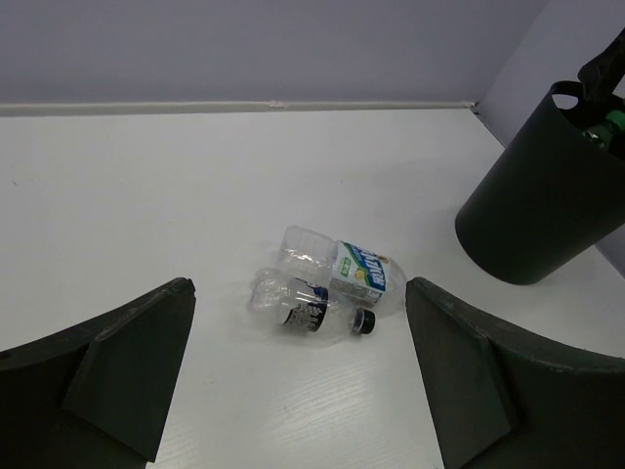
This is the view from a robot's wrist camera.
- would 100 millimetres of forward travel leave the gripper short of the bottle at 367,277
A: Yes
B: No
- A
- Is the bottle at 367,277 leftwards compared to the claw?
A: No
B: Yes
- A
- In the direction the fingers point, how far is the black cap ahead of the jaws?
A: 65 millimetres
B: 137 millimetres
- B
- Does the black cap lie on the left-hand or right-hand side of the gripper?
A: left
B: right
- B
